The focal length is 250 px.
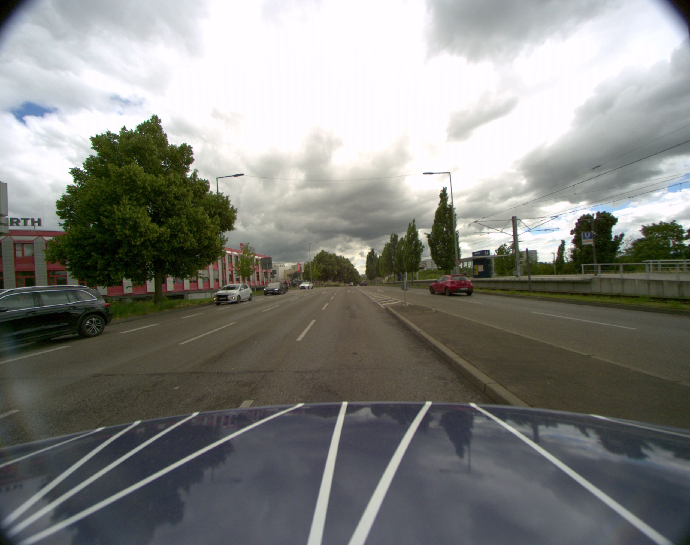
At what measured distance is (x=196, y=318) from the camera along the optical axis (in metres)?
11.4

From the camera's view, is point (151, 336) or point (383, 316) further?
point (383, 316)

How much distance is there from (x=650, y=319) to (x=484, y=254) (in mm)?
24892

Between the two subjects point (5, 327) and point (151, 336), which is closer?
point (5, 327)

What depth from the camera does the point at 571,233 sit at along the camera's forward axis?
42835mm

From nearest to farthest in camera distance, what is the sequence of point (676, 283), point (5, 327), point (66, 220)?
point (5, 327), point (676, 283), point (66, 220)

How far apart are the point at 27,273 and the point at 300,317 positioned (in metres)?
34.3

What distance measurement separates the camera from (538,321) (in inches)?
322

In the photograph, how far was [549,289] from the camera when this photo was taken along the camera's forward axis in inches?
785

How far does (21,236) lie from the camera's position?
25.0 m

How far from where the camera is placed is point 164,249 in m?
13.8

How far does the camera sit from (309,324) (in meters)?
8.97

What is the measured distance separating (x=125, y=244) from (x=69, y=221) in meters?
6.25

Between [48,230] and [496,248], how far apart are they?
62.9m

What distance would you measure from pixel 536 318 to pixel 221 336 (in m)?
10.6

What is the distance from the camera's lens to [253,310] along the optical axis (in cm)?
1358

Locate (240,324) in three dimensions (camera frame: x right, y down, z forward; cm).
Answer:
(-403, 200, 955)

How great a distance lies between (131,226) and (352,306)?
11.5 meters

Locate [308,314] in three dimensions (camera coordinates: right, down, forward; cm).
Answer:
(-167, 195, 1157)

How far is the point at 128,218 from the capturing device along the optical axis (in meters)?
11.8

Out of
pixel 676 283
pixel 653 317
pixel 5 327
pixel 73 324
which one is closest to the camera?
pixel 5 327

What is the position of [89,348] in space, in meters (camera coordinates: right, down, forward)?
(-6.97, 2.07, 6.76)

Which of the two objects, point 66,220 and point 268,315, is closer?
point 268,315
